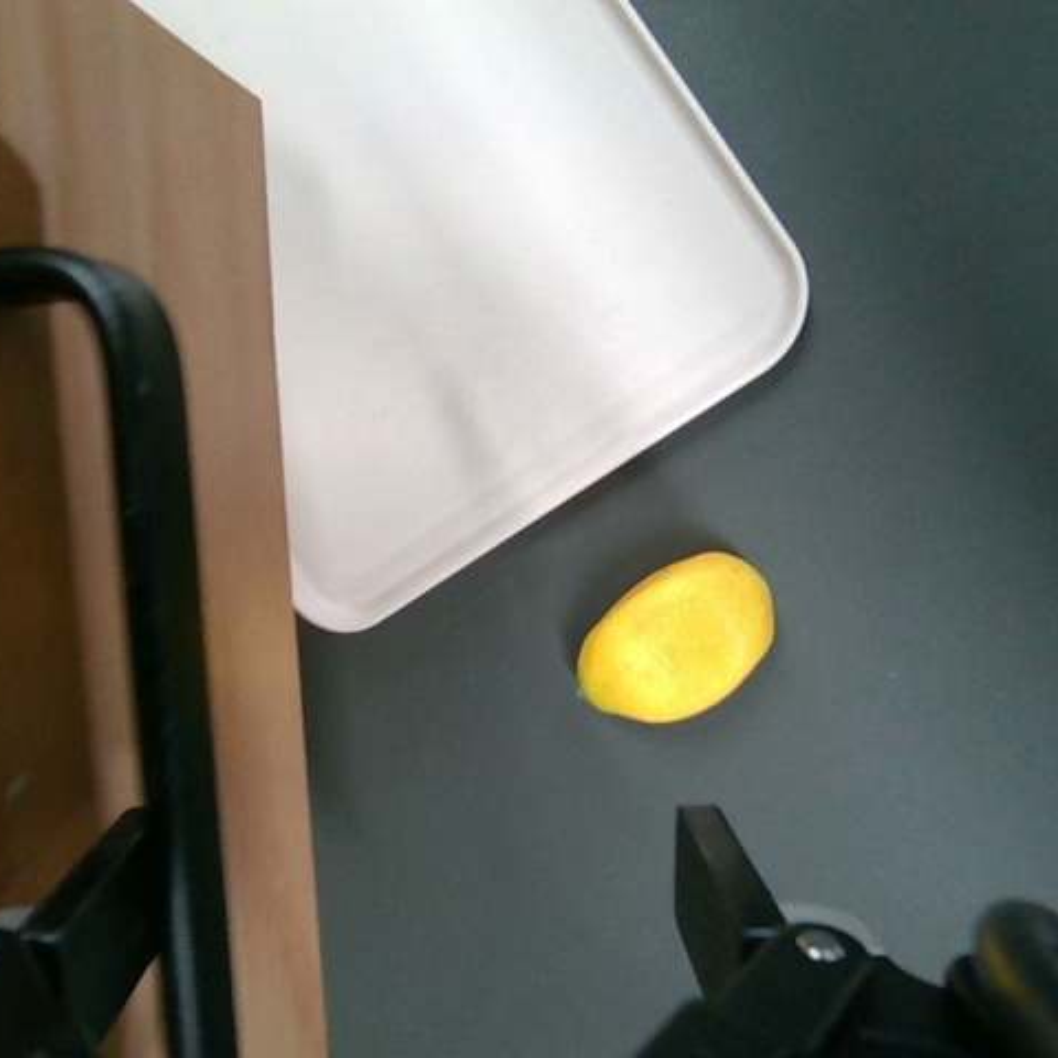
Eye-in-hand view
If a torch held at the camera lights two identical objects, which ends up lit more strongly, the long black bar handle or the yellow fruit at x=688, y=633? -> the long black bar handle
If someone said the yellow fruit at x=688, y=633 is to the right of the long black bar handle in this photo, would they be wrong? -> no
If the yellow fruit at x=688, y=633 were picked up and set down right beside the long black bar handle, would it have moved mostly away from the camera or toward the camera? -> toward the camera
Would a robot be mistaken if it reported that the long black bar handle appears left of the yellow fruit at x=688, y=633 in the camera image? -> no
